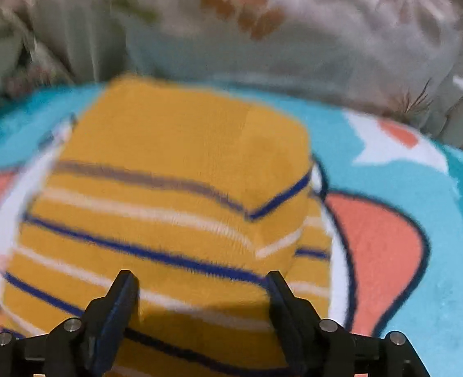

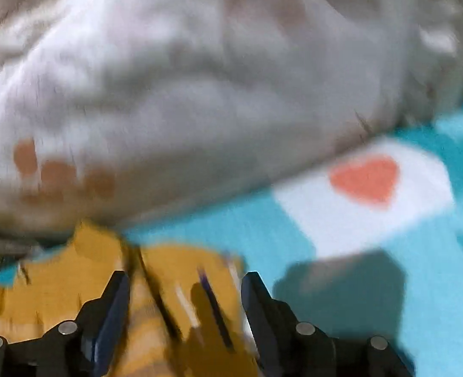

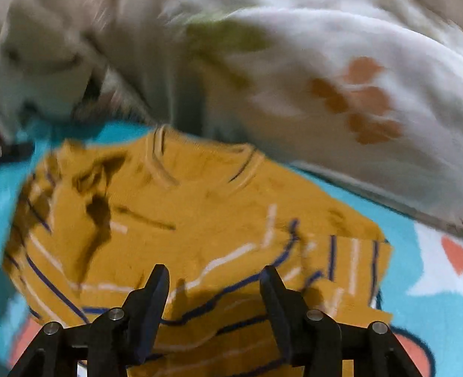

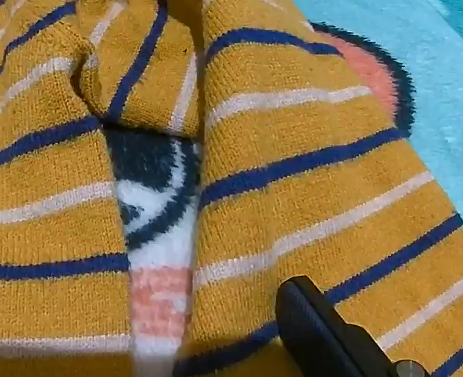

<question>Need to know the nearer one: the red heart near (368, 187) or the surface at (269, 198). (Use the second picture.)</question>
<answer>red heart near (368, 187)</answer>
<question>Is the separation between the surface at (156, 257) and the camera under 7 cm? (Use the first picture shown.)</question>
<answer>no</answer>
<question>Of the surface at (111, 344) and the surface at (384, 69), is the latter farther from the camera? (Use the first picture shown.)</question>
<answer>yes</answer>
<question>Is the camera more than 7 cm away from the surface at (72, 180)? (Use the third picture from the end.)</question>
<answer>yes</answer>
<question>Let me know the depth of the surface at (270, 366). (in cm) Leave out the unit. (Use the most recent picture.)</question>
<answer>9</answer>
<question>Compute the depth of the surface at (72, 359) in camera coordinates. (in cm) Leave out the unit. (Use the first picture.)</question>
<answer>5</answer>
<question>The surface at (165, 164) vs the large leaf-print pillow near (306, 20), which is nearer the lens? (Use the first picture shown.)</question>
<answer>surface at (165, 164)</answer>
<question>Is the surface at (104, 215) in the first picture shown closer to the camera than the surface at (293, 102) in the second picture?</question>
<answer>yes</answer>
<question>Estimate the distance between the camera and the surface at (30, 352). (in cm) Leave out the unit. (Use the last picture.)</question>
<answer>8</answer>
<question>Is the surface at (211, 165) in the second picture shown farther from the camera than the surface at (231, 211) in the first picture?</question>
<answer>yes</answer>
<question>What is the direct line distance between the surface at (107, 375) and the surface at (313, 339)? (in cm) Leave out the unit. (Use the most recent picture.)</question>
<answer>4</answer>
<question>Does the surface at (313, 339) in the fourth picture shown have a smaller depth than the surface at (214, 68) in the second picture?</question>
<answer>yes</answer>
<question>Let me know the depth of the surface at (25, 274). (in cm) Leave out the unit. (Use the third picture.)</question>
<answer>15</answer>
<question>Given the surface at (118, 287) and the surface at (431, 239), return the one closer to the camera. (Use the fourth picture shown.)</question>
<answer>surface at (118, 287)</answer>
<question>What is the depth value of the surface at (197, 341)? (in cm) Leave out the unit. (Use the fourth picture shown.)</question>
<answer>9</answer>
